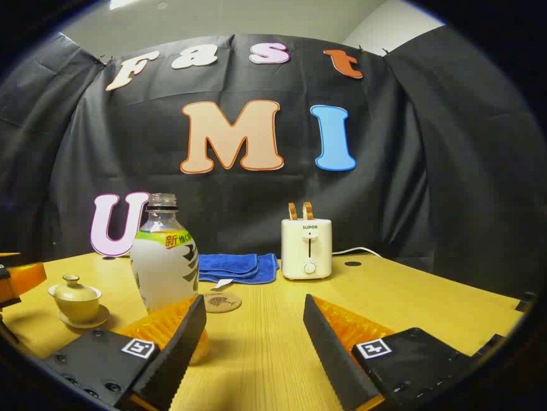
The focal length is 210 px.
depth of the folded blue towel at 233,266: 50.6 cm
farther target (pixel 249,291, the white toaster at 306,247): the white toaster at 306,247
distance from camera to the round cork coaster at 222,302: 32.2 cm
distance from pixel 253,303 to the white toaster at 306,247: 18.8 cm
